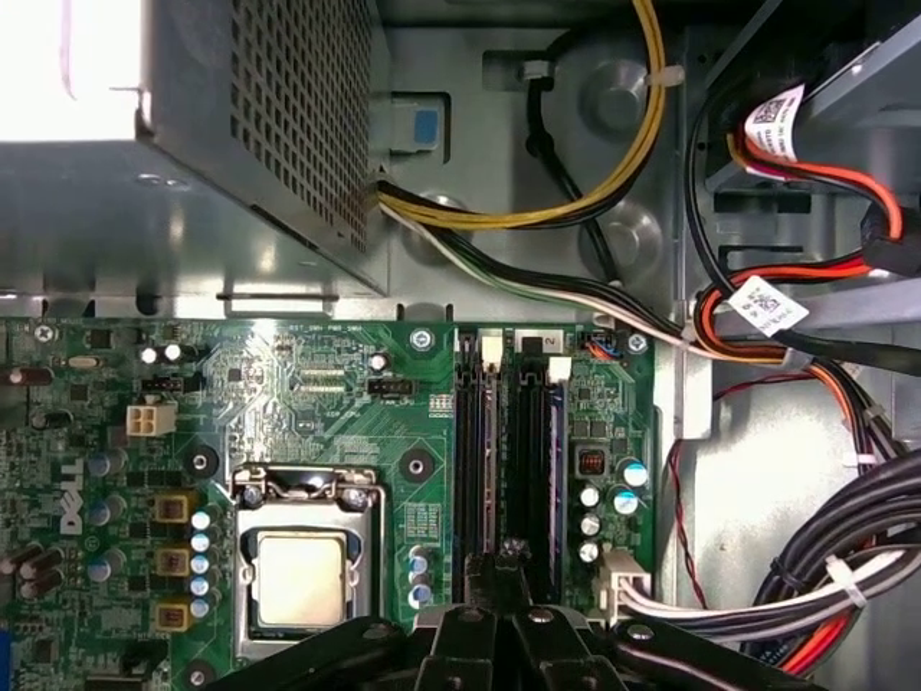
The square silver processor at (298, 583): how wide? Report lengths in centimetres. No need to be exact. 3 centimetres.
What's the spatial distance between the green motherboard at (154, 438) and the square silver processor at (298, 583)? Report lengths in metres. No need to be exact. 0.07 metres.
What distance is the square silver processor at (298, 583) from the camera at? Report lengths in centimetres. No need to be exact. 19 centimetres.
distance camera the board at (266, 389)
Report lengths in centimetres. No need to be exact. 20 centimetres.
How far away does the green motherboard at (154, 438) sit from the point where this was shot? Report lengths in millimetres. 197 millimetres.
